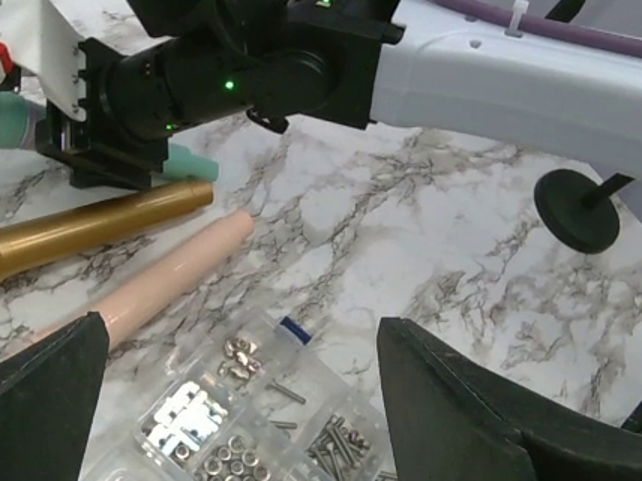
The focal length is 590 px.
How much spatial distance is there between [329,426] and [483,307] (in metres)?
0.218

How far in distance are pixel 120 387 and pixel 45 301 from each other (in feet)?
0.282

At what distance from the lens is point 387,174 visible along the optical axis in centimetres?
62.7

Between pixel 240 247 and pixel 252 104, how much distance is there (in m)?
0.203

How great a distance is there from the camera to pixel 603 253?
0.702 meters

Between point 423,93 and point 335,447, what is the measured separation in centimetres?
27.7

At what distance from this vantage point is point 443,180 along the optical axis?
655 millimetres

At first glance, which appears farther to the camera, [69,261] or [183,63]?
[69,261]

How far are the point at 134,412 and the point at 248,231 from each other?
175 millimetres

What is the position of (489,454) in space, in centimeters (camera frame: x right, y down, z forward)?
(2.3, 3.0, 8.2)

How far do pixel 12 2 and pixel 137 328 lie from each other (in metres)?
0.237

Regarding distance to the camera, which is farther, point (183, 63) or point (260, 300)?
point (260, 300)

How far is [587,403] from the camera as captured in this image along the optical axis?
583mm

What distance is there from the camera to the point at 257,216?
21.07 inches

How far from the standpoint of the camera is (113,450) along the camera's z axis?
1.274 ft

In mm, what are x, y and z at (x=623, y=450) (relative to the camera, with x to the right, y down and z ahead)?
(35, 24, 70)

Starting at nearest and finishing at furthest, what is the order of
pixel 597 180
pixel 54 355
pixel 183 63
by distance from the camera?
pixel 54 355, pixel 183 63, pixel 597 180

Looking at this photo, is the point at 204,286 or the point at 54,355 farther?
the point at 204,286

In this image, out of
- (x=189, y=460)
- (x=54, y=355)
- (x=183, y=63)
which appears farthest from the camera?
(x=189, y=460)

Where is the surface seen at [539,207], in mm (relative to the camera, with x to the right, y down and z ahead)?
(248, -37, 696)

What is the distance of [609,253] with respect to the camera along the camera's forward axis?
706 millimetres

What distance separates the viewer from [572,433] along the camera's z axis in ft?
0.255

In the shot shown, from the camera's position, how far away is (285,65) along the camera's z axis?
0.992ft
